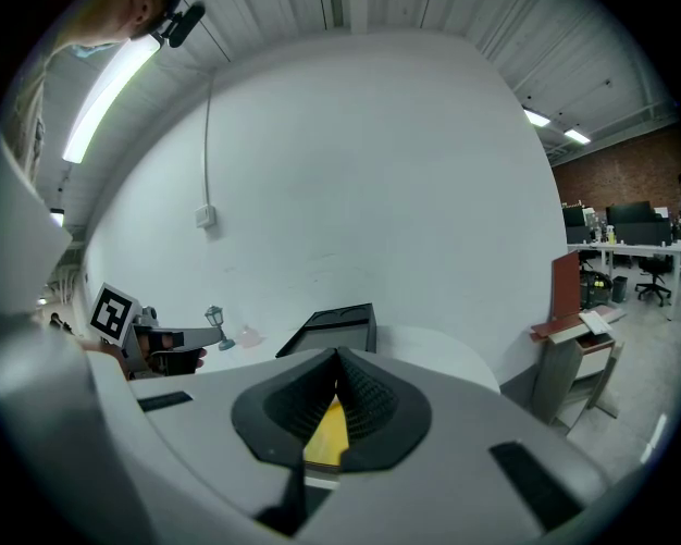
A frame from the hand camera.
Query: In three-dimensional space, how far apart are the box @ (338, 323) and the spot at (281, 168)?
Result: 0.628 meters
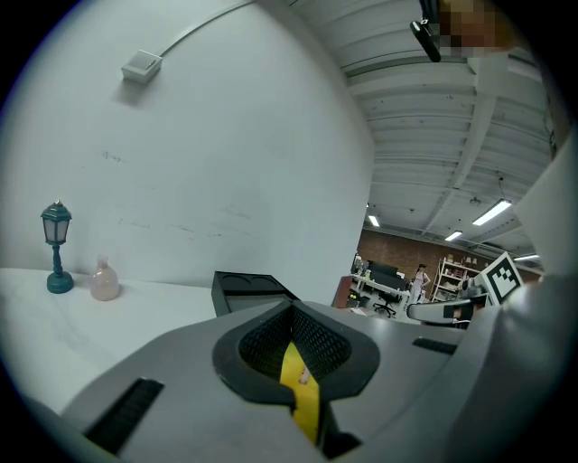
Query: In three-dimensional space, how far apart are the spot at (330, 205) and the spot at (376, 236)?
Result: 5.195 meters
